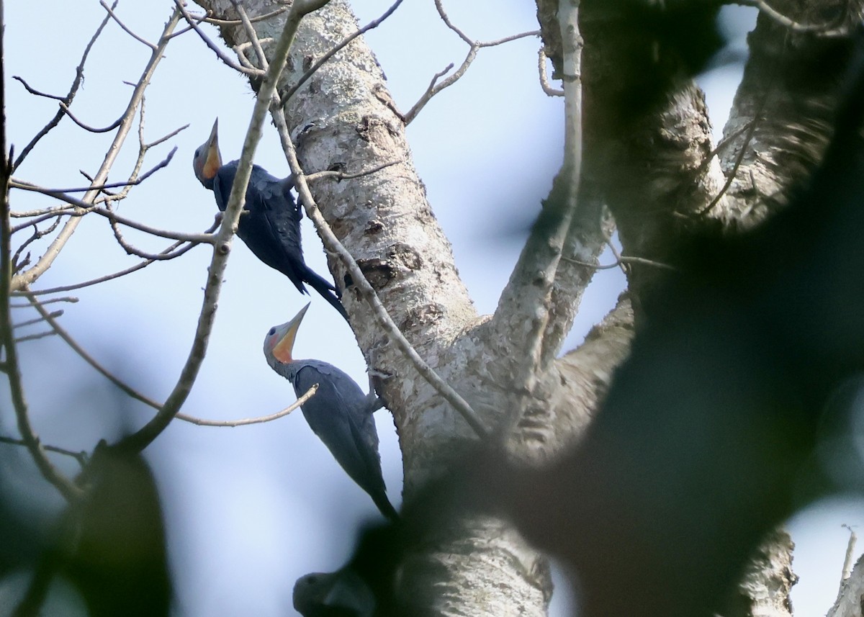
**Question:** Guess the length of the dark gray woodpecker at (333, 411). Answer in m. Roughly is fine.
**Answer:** 0.5

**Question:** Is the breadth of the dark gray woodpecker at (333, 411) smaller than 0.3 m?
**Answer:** yes

